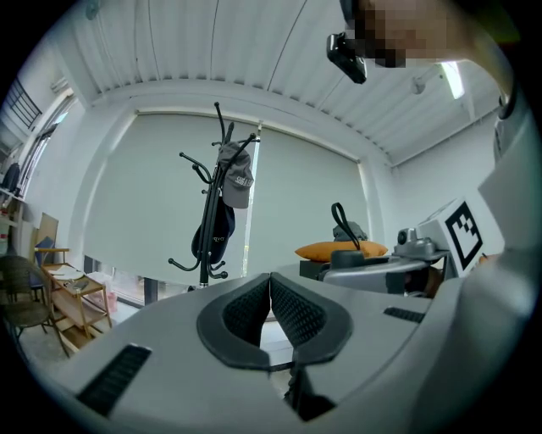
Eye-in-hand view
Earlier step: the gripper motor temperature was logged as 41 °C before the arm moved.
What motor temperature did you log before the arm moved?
41 °C

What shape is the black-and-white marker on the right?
It is square, with a blocky pattern inside.

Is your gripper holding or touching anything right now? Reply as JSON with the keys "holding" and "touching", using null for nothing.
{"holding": null, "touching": null}

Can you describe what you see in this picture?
A wide-angle view of a bright white room shows a black stand with hats hanging on it in front of pale window blinds, with wooden furniture on the left and a cluttered surface on the right.

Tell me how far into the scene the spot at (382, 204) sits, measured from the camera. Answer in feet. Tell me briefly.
Measured from the camera, the spot at (382, 204) is 5.1 feet away.

